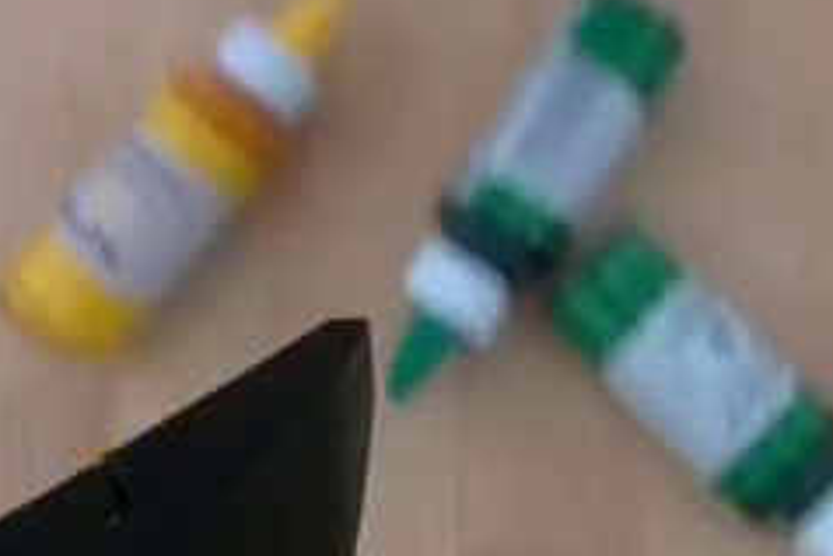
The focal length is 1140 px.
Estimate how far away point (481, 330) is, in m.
0.282
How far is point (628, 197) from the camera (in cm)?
31.4
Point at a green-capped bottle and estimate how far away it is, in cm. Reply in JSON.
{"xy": [705, 379], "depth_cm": 26.7}
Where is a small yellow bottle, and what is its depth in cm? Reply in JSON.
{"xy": [152, 201], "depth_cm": 28.6}
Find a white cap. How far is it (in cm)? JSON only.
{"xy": [456, 288], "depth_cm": 28.1}
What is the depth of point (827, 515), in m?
0.261
